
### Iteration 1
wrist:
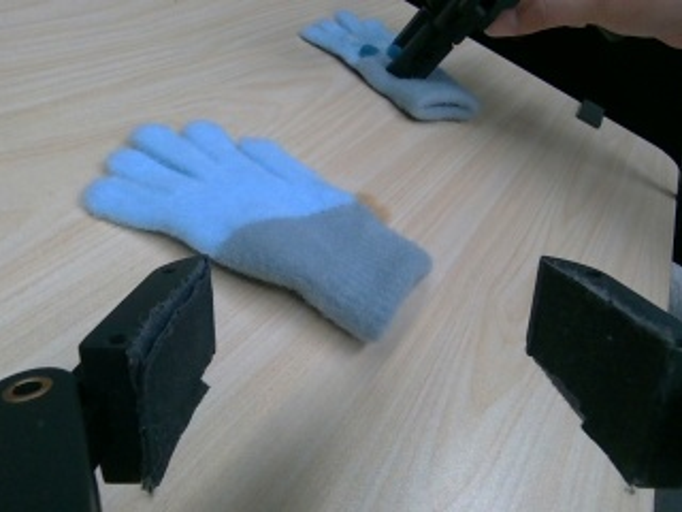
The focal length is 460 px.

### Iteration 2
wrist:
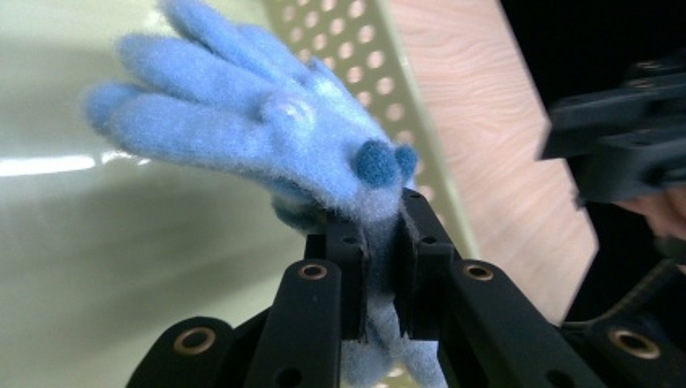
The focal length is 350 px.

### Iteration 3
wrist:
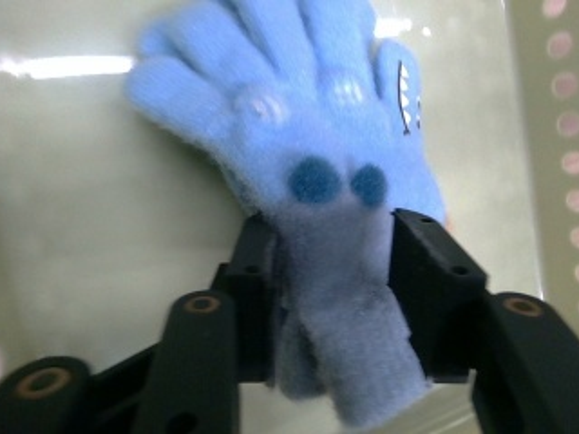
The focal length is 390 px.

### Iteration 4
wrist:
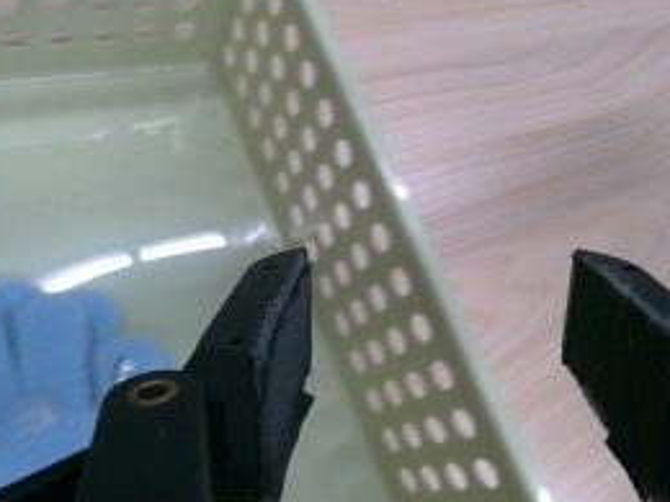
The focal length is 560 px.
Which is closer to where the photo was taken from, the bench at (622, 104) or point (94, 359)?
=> point (94, 359)
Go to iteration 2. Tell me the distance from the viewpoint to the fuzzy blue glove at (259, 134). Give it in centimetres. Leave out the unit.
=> 7.2
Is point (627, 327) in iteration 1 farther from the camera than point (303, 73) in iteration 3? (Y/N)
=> N
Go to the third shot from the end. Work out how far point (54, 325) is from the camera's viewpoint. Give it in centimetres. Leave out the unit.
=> 12.7
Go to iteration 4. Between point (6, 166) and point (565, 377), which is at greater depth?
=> point (565, 377)
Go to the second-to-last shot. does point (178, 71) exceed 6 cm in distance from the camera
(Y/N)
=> Y
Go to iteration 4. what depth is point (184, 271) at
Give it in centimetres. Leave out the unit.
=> 21.8
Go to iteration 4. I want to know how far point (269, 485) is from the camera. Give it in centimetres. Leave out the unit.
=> 7.5
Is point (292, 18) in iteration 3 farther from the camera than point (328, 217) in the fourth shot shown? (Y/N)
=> N
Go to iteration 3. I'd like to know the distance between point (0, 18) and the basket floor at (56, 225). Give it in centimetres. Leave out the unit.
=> 5.8
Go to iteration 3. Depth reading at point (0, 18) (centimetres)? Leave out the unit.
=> 11.0
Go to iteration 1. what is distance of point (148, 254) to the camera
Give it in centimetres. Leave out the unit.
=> 16.4
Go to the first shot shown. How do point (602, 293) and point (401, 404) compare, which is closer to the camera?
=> point (602, 293)
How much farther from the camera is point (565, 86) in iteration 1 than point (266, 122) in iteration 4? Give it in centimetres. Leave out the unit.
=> 22.1
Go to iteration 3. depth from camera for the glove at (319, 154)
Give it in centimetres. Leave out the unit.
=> 9.0
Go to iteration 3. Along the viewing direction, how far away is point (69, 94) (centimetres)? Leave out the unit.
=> 11.5
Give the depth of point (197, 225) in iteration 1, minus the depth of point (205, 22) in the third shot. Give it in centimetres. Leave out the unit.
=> 5.5
